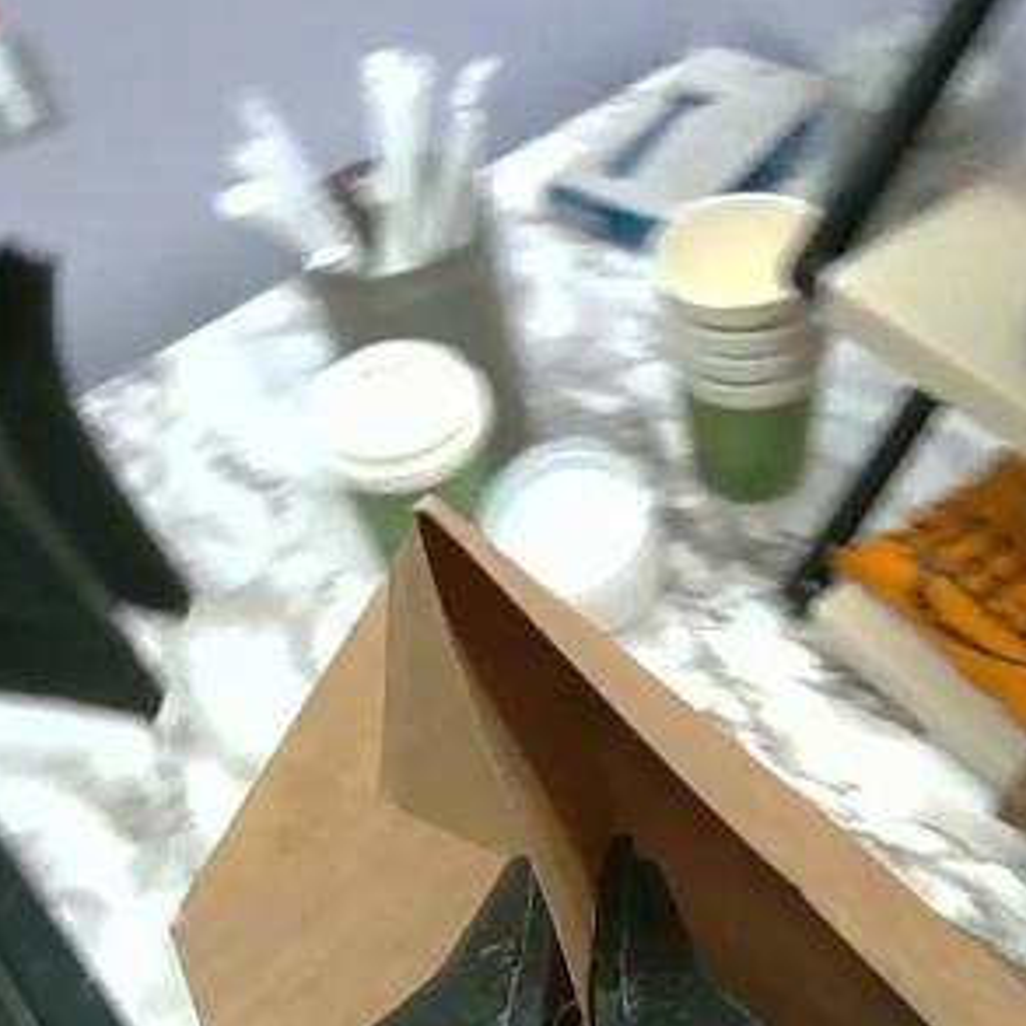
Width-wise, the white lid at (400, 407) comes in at 9 centimetres.
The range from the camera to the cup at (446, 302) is 70 centimetres.
